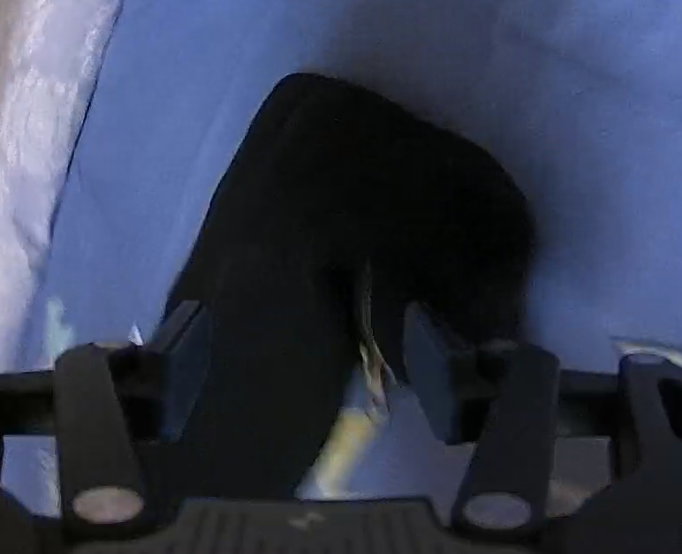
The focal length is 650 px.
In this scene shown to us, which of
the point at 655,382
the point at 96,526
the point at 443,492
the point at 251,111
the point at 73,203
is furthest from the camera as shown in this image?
the point at 73,203

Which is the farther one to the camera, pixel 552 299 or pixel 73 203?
pixel 73 203

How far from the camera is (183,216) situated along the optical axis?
31.5 cm

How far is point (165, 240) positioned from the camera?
0.33 m

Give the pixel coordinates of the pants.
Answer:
(360,194)

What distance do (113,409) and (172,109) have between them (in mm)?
290

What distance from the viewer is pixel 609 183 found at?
140 millimetres

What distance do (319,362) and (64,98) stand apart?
0.45 meters

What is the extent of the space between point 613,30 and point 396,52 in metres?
0.08

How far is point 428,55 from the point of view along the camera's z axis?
189 mm

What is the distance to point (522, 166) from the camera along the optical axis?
0.527ft

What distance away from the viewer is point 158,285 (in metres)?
0.33

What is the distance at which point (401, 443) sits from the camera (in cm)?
19.0

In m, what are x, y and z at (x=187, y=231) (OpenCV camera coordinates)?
(-0.074, -0.021, 0.311)

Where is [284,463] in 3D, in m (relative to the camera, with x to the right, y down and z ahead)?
(-0.017, 0.059, 0.199)

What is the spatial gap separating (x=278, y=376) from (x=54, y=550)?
0.15 metres

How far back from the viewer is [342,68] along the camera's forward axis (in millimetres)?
224

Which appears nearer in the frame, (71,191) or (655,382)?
(655,382)
